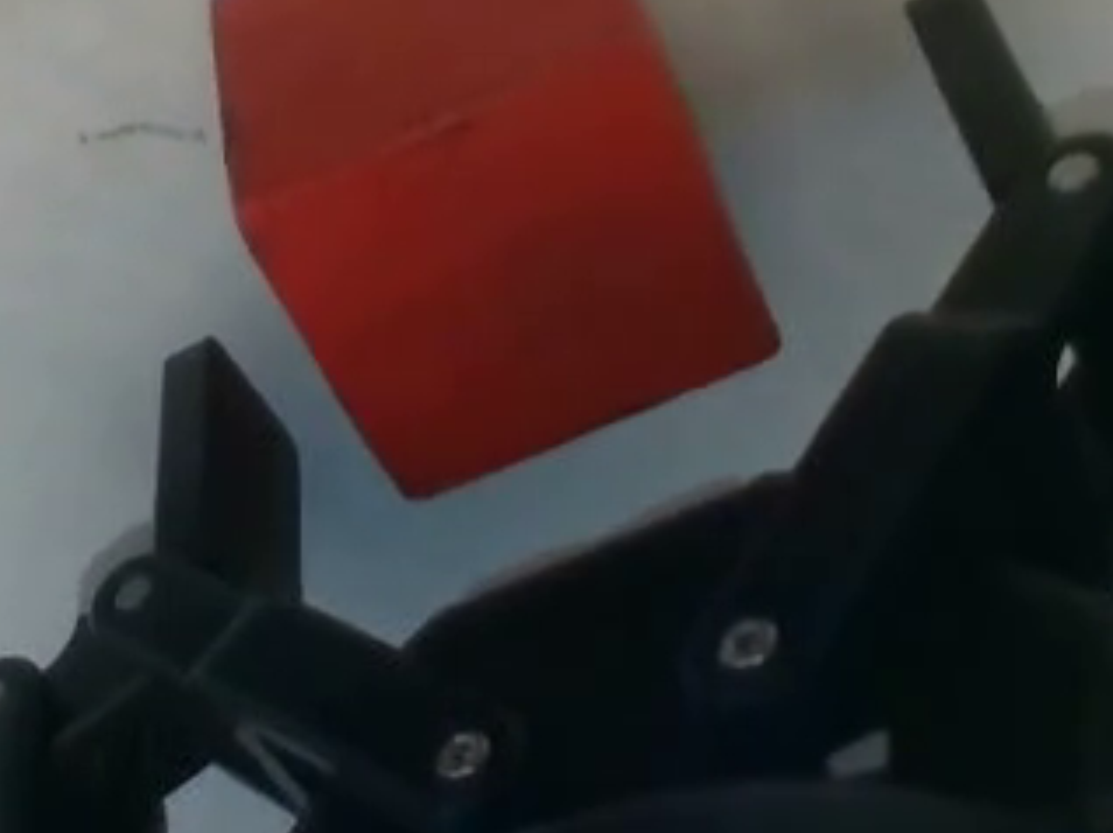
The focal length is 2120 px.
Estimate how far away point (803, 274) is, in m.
0.303
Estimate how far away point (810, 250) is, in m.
0.300
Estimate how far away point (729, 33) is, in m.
0.276
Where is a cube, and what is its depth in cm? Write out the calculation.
Position in the image: (481, 159)
Edges: (256, 259), (676, 84)
Apparent size = sqrt((676 - 256)**2 + (259 - 84)**2) = 455 px
Real size ~ 4.8 cm
Distance = focal length * real size / apparent size = 2120 * 4.8 / 455 = 22.4 cm
